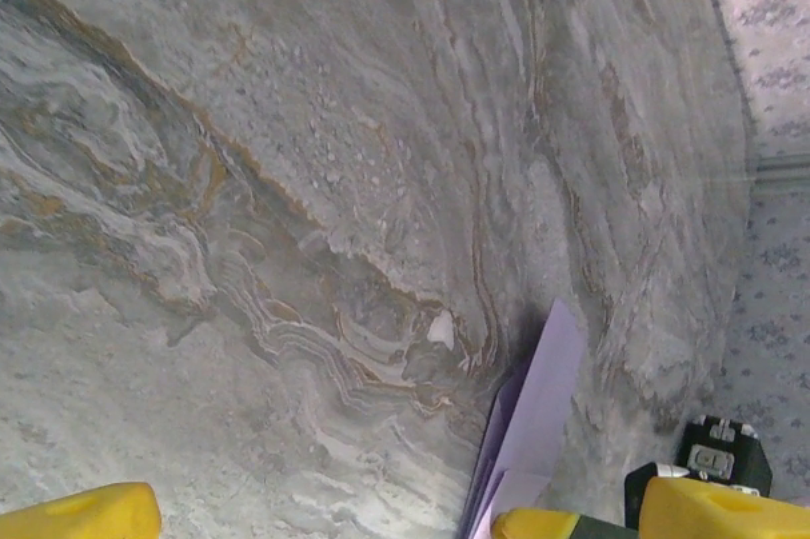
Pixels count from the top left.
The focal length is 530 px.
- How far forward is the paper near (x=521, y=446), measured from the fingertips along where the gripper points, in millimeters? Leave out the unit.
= 179
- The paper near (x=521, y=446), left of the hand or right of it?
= right
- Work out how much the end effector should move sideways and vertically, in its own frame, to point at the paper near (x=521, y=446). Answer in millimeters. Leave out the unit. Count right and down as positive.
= [75, 134]
